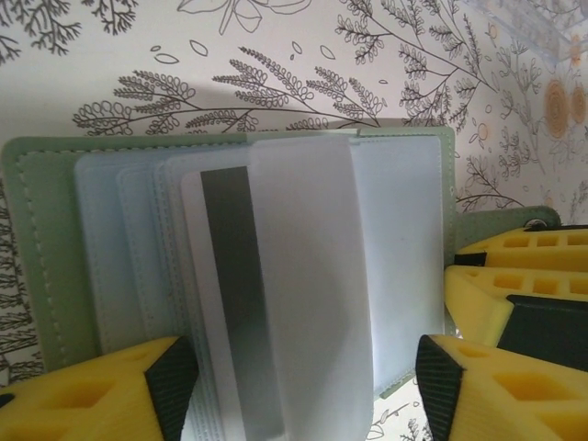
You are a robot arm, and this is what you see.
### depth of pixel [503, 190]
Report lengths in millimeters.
That's 202 mm.

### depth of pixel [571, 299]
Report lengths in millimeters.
That's 118 mm.

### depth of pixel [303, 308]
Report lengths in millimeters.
That's 111 mm.

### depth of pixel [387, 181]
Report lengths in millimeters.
That's 136 mm.

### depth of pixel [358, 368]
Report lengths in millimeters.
That's 127 mm.

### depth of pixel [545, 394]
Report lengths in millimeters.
That's 67 mm.

